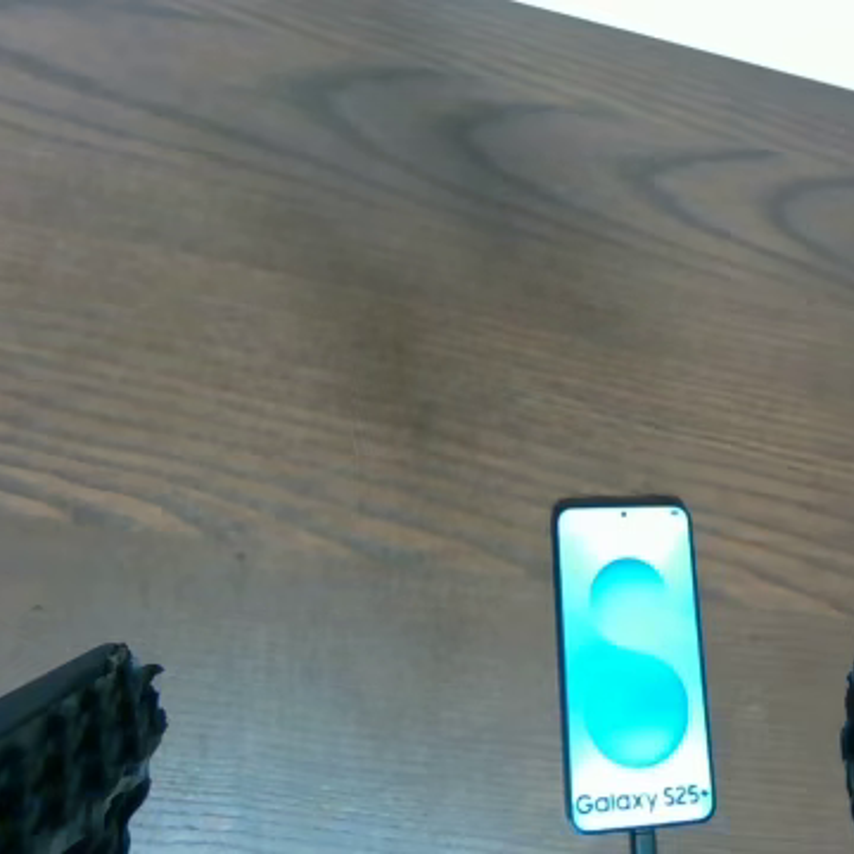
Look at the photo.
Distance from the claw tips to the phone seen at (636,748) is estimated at 316 millimeters.
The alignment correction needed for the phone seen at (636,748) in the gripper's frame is 63 millimeters right and 236 millimeters down.
